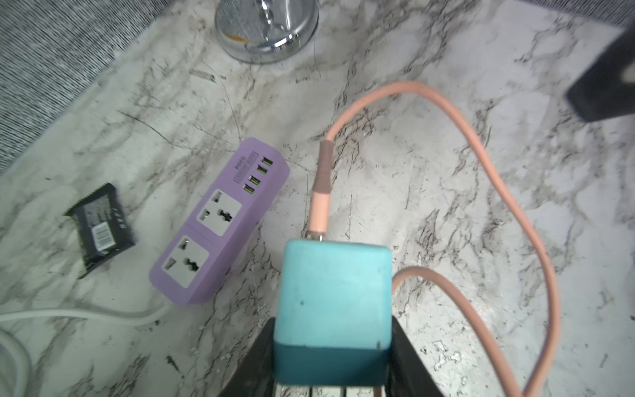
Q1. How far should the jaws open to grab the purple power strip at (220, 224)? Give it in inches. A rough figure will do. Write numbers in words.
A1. two inches

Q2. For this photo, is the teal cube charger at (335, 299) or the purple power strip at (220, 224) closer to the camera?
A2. the teal cube charger

